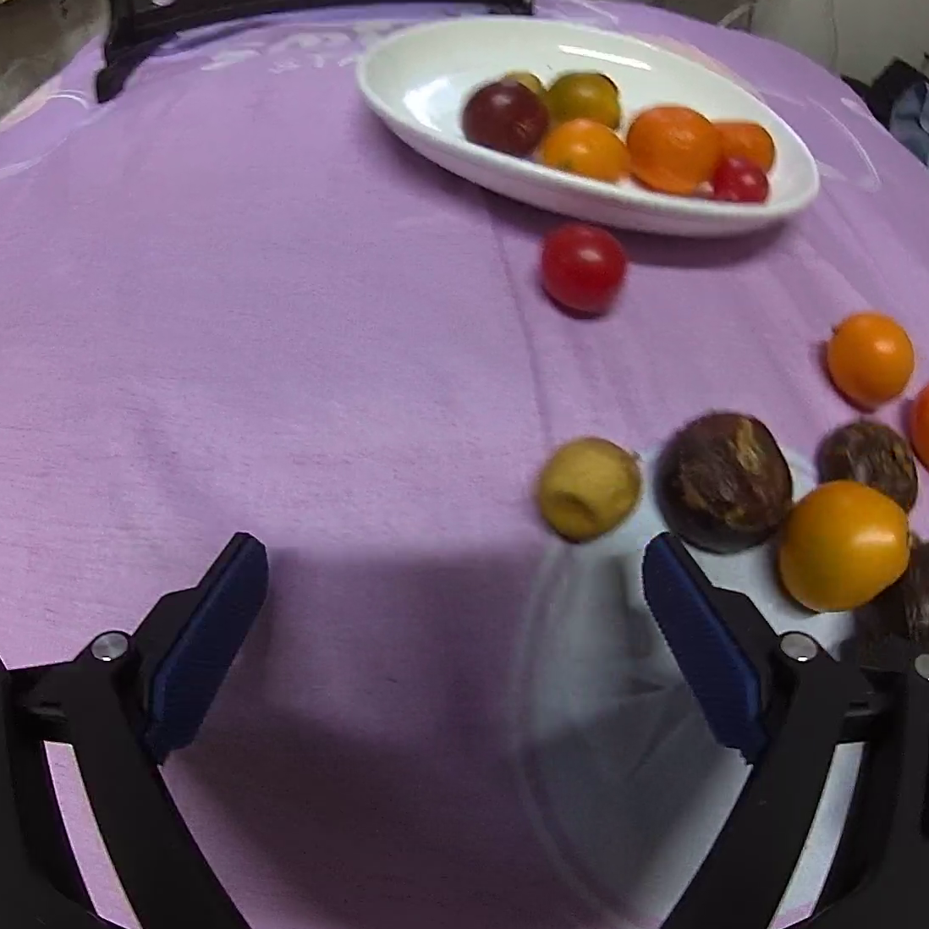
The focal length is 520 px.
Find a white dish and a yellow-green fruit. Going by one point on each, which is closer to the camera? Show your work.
White dish: pixel (416, 79), depth ≈ 25.8 cm
Yellow-green fruit: pixel (590, 480), depth ≈ 11.9 cm
Comparison: 11.9 < 25.8
Closer to the camera: yellow-green fruit
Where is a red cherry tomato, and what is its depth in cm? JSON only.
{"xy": [580, 259], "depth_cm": 16.0}
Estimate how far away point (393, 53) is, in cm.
25.1
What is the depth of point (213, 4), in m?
0.311
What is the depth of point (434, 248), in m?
0.190
